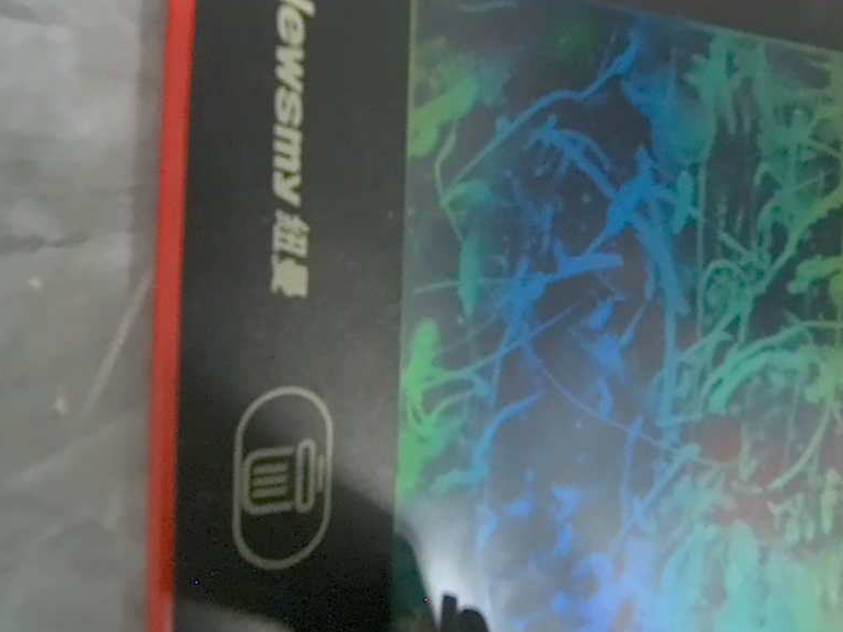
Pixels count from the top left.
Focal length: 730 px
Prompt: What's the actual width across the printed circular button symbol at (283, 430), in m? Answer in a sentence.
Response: The printed circular button symbol at (283, 430) has a width of 0.011 m.

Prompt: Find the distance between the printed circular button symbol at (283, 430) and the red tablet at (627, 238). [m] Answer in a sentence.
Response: The vector from the printed circular button symbol at (283, 430) to the red tablet at (627, 238) has a length of 0.055 m.

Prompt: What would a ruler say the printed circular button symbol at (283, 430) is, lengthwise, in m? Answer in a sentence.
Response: From one end to the other, the printed circular button symbol at (283, 430) is roughly 0.020 m.

